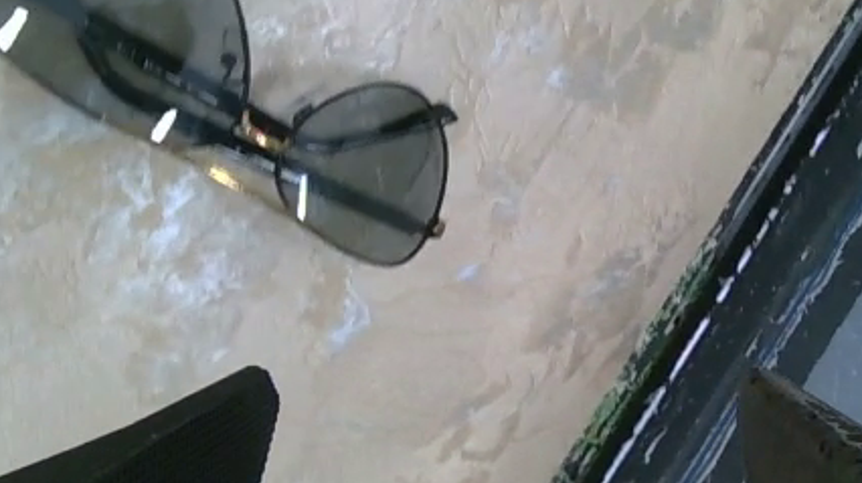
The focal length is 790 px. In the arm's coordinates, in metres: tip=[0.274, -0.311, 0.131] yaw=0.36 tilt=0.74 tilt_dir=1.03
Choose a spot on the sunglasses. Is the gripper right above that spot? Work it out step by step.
Sunglasses: pixel (195, 67)
Spot straight below the gripper: (288, 213)
Offset right in the image ≈ -0.020 m
Offset up in the image ≈ 0.046 m
Image right, in the arm's axes = (cos(yaw), sin(yaw)) = (cos(0.36), sin(0.36)) = (0.936, 0.352)
Image up, in the arm's axes = (-sin(yaw), cos(yaw)) = (-0.352, 0.936)
Move = offset right × image right + offset up × image up = -0.020 × (0.936, 0.352) + 0.046 × (-0.352, 0.936) = (-0.035, 0.036) m
Target = tip + move = (0.274, -0.311) + (-0.035, 0.036) = (0.239, -0.275) m
Length of the move = √((-0.035)² + 0.036²) = 0.050 m
Lined up (within 0.02 m)? 0.050 ≥ 0.02, so no
